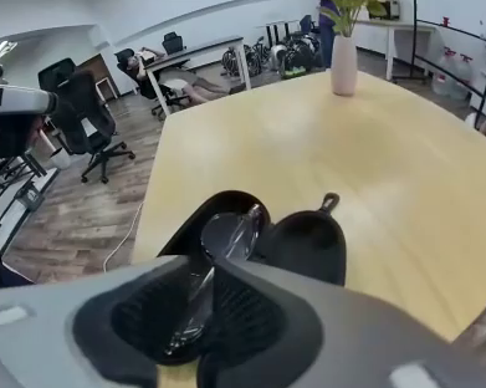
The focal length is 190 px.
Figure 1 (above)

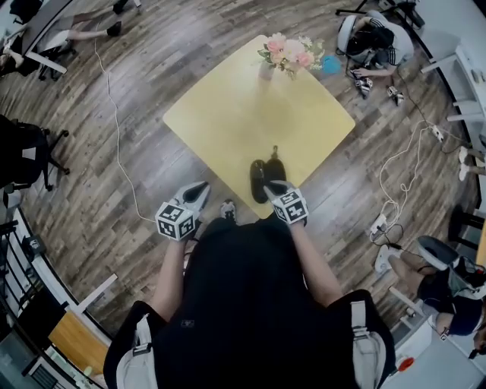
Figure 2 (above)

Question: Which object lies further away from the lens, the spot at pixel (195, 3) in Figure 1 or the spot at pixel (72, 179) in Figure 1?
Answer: spot at pixel (195, 3) in Figure 1

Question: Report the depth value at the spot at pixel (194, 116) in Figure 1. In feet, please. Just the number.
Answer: 1.5

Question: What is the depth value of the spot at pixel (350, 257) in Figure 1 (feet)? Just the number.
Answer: 0.6

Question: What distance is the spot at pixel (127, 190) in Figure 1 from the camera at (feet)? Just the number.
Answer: 4.7

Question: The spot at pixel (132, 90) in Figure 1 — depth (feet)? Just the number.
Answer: 13.6

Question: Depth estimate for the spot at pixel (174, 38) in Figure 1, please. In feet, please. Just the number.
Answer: 11.2

